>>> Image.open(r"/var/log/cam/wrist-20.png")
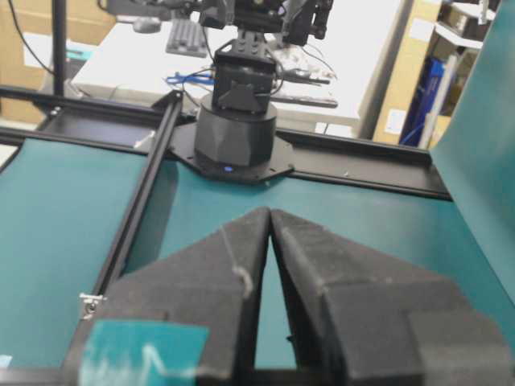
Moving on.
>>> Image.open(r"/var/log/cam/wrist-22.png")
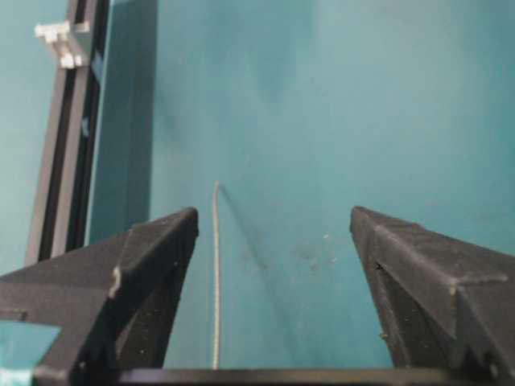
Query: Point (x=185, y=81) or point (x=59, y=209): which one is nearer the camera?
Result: point (x=59, y=209)
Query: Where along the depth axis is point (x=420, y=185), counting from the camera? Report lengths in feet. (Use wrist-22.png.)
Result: 0.9 ft
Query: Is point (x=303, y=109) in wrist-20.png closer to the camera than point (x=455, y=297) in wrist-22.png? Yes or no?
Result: no
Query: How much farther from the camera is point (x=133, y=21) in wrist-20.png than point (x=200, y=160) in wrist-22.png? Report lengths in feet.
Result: 5.6 ft
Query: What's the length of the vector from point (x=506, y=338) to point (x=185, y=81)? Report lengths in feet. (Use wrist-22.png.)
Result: 1.0 ft
